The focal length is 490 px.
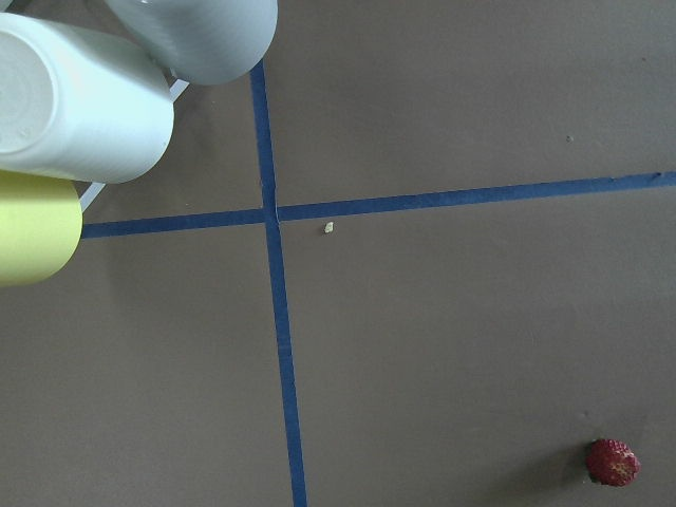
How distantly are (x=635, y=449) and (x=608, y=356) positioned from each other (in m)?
0.070

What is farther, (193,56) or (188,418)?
(188,418)

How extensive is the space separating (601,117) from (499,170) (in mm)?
76

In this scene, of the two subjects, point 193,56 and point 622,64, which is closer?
point 193,56

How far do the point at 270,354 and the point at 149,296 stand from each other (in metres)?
0.093

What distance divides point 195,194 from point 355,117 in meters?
0.120

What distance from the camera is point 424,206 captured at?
33.4 cm

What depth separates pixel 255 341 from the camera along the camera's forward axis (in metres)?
0.343

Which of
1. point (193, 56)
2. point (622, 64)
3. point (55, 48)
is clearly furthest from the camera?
point (622, 64)

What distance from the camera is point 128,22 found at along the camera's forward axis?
206 mm

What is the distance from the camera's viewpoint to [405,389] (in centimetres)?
34.4

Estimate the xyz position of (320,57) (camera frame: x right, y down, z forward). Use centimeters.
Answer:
(-1.2, -13.2, 32.7)

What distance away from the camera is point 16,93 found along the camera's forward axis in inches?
7.03

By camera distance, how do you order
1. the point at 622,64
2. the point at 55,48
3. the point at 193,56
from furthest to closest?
the point at 622,64
the point at 193,56
the point at 55,48

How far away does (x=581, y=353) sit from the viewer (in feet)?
1.115

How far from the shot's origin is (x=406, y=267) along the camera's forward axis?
0.337m

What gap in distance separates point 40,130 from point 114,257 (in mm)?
171

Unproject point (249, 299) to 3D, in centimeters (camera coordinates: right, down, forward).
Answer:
(-6.1, 3.0, 34.0)

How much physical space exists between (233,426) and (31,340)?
0.155 m

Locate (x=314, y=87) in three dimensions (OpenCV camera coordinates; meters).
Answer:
(-0.016, -0.113, 0.329)

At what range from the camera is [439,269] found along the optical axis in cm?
33.7

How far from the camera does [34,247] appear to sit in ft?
0.768
